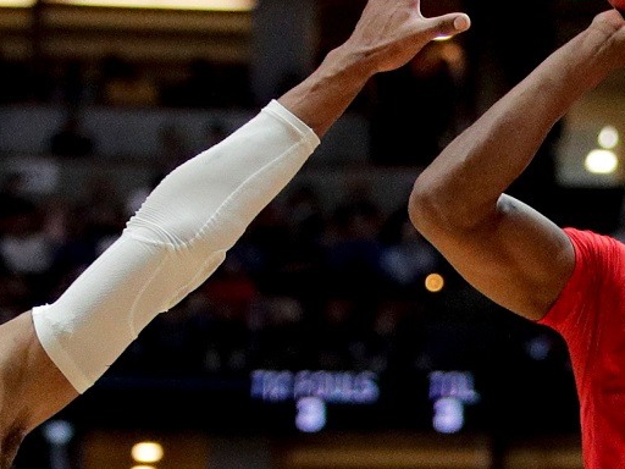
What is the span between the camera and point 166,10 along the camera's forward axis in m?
22.9

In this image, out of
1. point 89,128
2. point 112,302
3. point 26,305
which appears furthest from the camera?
point 89,128

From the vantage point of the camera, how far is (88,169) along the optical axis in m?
19.2

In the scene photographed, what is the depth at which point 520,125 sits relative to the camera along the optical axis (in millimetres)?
3742

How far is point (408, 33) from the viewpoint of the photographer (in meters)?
3.63

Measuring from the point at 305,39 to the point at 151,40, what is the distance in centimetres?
261

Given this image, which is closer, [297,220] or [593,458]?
[593,458]

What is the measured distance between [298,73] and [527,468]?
5328mm

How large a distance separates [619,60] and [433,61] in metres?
16.8

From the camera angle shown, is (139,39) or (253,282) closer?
(253,282)

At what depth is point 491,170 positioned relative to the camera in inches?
147

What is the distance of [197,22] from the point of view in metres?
22.9

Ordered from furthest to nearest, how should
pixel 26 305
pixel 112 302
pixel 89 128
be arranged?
1. pixel 89 128
2. pixel 26 305
3. pixel 112 302

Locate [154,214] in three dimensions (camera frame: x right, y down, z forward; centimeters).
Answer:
(-32, -4, 359)

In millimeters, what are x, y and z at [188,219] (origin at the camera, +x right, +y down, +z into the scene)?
(-251, -31, 3582)

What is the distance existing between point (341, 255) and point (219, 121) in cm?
341

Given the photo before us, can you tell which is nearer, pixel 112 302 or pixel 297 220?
pixel 112 302

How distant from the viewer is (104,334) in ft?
11.8

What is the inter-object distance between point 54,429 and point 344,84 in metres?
13.3

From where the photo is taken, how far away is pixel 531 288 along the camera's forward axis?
390 cm

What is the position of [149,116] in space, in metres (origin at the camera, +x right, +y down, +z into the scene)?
(-1.87, -1.35, 20.35)

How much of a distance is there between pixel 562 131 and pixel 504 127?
16.4m

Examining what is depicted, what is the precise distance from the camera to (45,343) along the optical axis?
3581 mm
